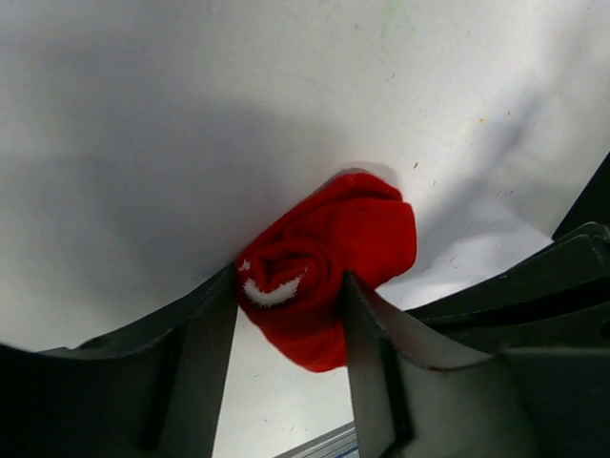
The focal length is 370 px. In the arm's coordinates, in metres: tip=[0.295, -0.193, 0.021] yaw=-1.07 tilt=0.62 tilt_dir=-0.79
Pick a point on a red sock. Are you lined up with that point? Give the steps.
Red sock: pixel (355, 226)
Spot straight below the gripper: (288, 275)
Offset right in the picture: about 0.031 m
Offset up in the picture: about 0.011 m
Picture right, in the arm's axes = (cos(yaw), sin(yaw)) = (cos(-1.07), sin(-1.07)) = (0.480, -0.877)
Picture up, in the arm's axes = (-sin(yaw), cos(yaw)) = (0.877, 0.480)
Move = offset right * picture right + offset up * picture up = 0.031 * (0.480, -0.877) + 0.011 * (0.877, 0.480) = (0.025, -0.022) m
Goal = tip + move = (0.295, -0.193) + (0.025, -0.022) = (0.320, -0.215) m
Length of the move = sqrt(0.025^2 + (-0.022)^2) = 0.033 m
Lined up (within 0.02 m)? 0.033 >= 0.02, so no
